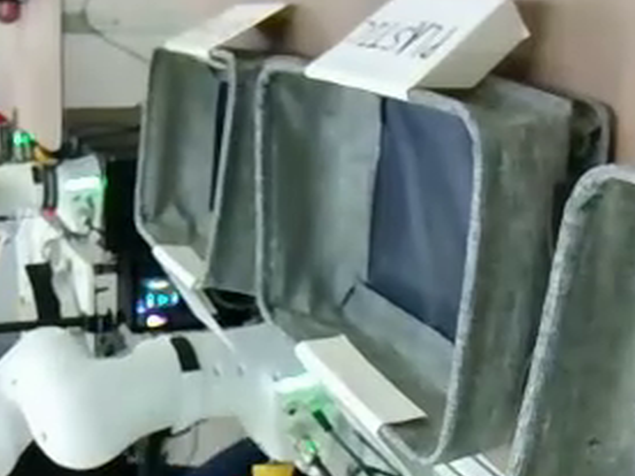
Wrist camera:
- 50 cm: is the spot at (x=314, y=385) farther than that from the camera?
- yes
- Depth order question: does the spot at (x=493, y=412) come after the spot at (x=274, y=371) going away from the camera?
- no
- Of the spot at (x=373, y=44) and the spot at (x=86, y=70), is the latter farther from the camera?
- yes
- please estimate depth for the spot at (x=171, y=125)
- It's about 99.2 cm away.
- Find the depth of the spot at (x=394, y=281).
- The camera is 68.7 cm from the spot at (x=394, y=281).
